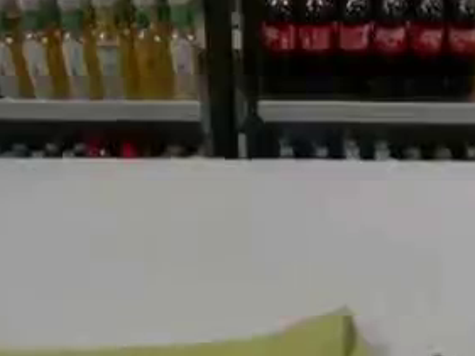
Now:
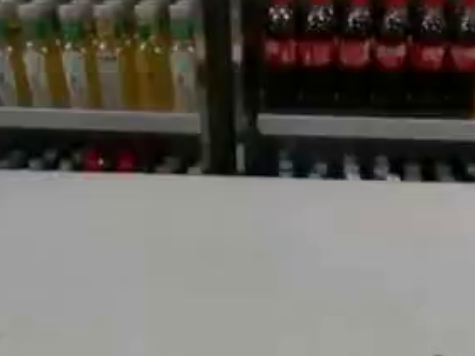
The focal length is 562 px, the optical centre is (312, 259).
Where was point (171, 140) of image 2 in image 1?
[172, 129]
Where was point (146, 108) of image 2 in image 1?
[146, 97]
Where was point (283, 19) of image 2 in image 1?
[281, 5]
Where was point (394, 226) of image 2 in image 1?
[399, 206]
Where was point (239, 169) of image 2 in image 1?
[240, 156]
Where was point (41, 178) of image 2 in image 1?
[49, 166]
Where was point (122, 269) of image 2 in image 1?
[135, 252]
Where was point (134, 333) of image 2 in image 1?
[150, 312]
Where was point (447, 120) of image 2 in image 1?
[446, 103]
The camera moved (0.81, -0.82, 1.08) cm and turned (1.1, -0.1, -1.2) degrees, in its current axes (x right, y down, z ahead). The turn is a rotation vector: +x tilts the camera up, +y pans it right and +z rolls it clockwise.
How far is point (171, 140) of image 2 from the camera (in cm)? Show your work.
Match in image 1: (172, 129)
Lens distortion: small
Corrected for the turn = (172, 129) rotated by (-1.1, 0.1, 1.2) degrees = (176, 137)
Disparity in x = 176 - 171 = 5 px, too small to triangulate
Estimated depth ≈ 130.1 cm
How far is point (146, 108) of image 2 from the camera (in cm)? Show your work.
Match in image 1: (146, 97)
Lens distortion: small
Corrected for the turn = (146, 97) rotated by (-1.1, 0.1, 1.2) degrees = (151, 105)
Disparity in x = 151 - 146 = 5 px, too small to triangulate
Estimated depth ≈ 113.4 cm
